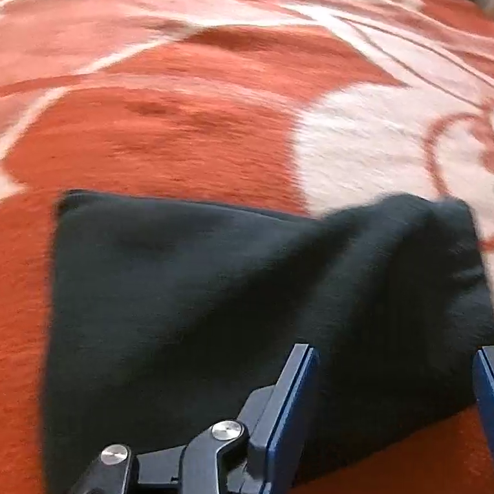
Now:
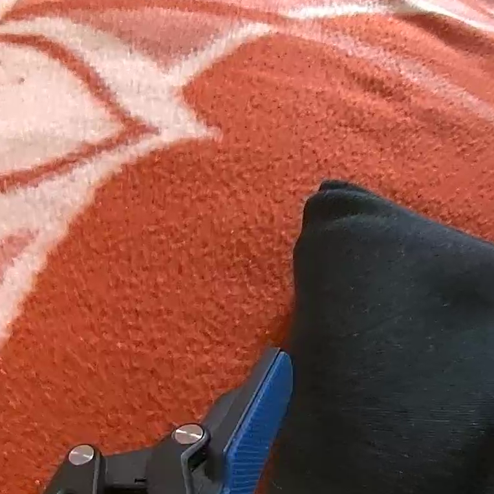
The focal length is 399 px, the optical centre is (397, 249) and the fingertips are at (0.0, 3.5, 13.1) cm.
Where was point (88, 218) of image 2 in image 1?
out of view
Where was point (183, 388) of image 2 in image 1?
[10, 379]
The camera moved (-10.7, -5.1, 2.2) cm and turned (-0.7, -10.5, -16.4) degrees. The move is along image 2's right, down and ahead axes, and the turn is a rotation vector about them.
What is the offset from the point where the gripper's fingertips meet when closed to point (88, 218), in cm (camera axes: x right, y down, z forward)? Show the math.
In image 1: out of view, so can't triangulate
Estimated depth ≈ 16.6 cm
Right of the camera ≈ -16.5 cm
Down from the camera ≈ -1.6 cm
Offset = (right, down, depth) - fingertips = (-16.5, -1.6, 16.6) - (0.0, 3.5, 13.1) = (-16.5, -5.1, 3.5) cm
Between the fingers? no
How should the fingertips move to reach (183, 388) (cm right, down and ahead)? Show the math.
In image 1: (10, 379)
Lens distortion: too large to triangulate
Estimated depth ≈ 15.3 cm
Right of the camera ≈ -9.6 cm
Down from the camera ≈ 6.3 cm
Offset = (right, down, depth) - fingertips = (-9.6, 6.3, 15.3) - (0.0, 3.5, 13.1) = (-9.6, 2.8, 2.2) cm
Between the fingers? no
